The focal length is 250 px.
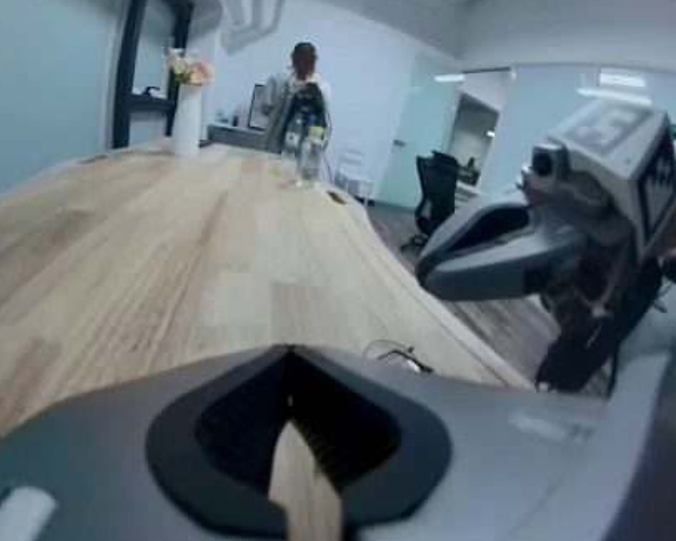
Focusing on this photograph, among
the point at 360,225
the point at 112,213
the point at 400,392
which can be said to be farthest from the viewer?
the point at 360,225

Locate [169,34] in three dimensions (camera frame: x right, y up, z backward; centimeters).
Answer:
(-122.3, 178.1, -110.2)

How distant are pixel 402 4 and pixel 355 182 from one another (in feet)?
8.793

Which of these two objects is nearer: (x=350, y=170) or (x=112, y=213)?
(x=112, y=213)

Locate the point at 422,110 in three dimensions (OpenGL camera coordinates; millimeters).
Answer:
(1305, 2228, -3180)

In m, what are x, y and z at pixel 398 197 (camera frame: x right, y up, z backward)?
(0.948, 1.088, -3.754)

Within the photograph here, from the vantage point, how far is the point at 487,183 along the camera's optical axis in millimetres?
2872

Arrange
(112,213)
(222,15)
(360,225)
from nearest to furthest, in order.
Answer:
(112,213), (360,225), (222,15)

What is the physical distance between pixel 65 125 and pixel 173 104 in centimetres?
132.2

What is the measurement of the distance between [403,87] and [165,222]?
12.436 feet

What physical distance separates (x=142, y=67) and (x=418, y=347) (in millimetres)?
1997

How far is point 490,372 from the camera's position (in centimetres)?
25.2

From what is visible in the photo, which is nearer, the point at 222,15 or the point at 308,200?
the point at 308,200

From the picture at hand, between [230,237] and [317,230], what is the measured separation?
160mm

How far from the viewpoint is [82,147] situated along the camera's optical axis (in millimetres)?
695

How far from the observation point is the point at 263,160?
0.932 metres

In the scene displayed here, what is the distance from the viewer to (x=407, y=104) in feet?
10.090

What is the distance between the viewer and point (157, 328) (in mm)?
169

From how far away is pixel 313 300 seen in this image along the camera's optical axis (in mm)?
269

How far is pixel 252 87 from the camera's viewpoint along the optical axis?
2.415 m

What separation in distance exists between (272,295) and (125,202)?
30.7cm

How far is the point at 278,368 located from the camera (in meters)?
0.105
